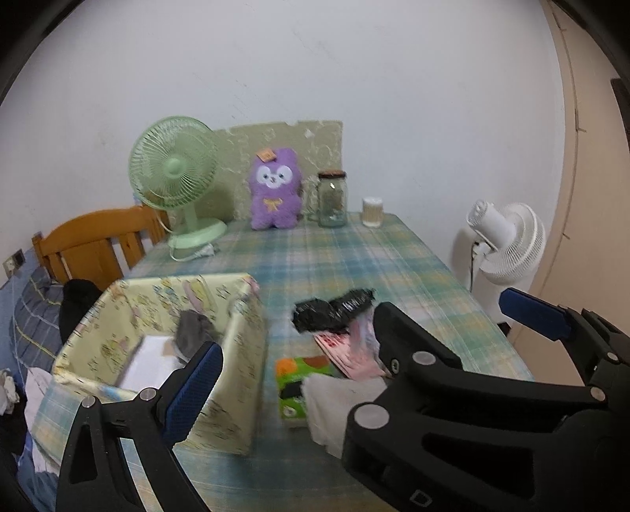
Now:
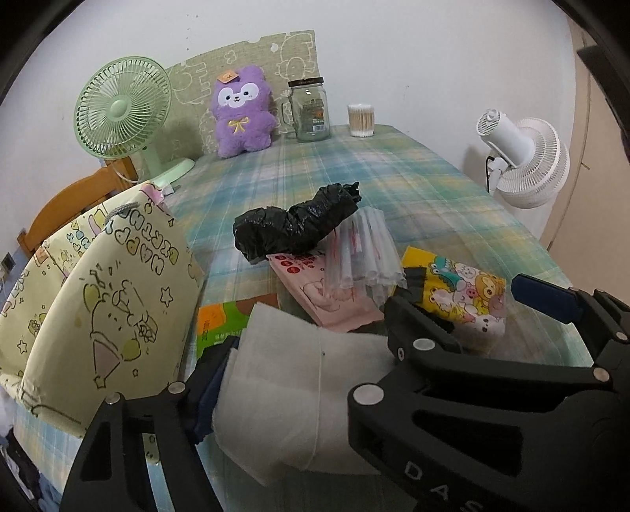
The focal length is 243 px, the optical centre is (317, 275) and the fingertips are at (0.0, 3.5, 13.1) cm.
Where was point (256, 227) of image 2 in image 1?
[311, 313]
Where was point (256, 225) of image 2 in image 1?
[311, 312]
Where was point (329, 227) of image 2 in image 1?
[355, 317]
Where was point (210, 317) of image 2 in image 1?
[286, 366]
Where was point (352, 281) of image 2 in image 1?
[366, 352]
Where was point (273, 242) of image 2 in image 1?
[319, 323]
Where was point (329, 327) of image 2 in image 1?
[355, 378]
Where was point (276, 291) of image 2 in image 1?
[319, 353]
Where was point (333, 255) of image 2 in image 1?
[355, 335]
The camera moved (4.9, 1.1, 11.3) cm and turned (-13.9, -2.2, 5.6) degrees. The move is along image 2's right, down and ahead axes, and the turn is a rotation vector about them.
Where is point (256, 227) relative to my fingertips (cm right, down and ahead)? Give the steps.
Same point in image 1: (311, 313)
Lens distortion: small
Without the rotation = (311, 313) rotated by (13.9, 2.2, -5.6) degrees = (321, 254)
Shift in x = 321 − 256 = 65 px
Pixels from centre = 321 − 317 = 4 px
Depth = (focal length × move right − pixels from centre × move ahead) ÷ shift = (243 × 4.9 − 4 × 11.3) ÷ 65 = (1190.7 − 45.2) ÷ 65 = 1145.5 ÷ 65 = 17.6 cm
Right of the camera ≈ -4.6 cm
Down from the camera ≈ -3.6 cm
From the fingertips = (right, down, depth) − fingertips = (-4.6, -3.6, 17.6) − (0.0, 3.5, 13.1) = (-4.6, -7.1, 4.5) cm
Would closing now pinch that exact spot? no
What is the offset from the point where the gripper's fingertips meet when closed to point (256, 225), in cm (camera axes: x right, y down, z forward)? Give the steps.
Same point in image 1: (311, 312)
Lens distortion: small
Without the rotation = (311, 312) rotated by (13.9, 2.2, -5.6) degrees = (321, 253)
Shift in x = 321 − 256 = 65 px
Pixels from centre = 321 − 317 = 4 px
Depth = (focal length × move right − pixels from centre × move ahead) ÷ shift = (243 × 4.9 − 4 × 11.3) ÷ 65 = (1190.7 − 45.2) ÷ 65 = 1145.5 ÷ 65 = 17.6 cm
Right of the camera ≈ -4.6 cm
Down from the camera ≈ -3.7 cm
From the fingertips = (right, down, depth) − fingertips = (-4.6, -3.7, 17.6) − (0.0, 3.5, 13.1) = (-4.6, -7.2, 4.5) cm
Would closing now pinch that exact spot? no
